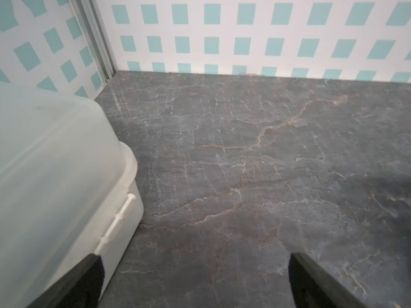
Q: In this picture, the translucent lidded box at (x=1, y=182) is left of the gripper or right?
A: left
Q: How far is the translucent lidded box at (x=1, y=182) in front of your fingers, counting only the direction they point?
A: approx. 0.7cm
